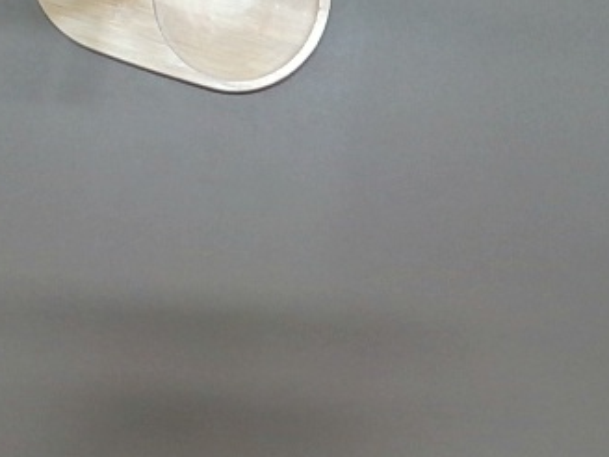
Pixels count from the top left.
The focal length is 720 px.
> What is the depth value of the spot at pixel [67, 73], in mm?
~525 mm.
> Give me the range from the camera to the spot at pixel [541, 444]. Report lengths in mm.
~589 mm.
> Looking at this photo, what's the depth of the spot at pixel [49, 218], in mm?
~535 mm.
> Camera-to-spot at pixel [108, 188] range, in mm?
~537 mm.
